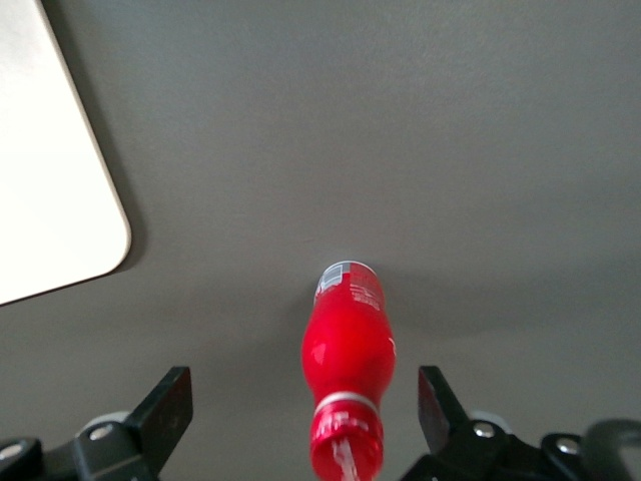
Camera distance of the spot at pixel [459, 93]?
I'd say 275 millimeters.
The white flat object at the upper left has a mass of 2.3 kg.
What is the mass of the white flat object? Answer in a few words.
2.3 kg
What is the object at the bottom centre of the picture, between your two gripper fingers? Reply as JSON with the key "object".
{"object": "bottle"}
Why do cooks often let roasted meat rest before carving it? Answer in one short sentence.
Resting helps the meat hold on to its juices when it is cut.
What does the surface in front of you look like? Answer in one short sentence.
It is a plain, smooth-looking grey surface.
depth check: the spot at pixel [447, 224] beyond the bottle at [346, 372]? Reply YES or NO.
YES.
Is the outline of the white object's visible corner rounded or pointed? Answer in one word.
Rounded
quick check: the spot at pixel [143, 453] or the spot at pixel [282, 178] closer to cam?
The spot at pixel [143, 453] is nearer.
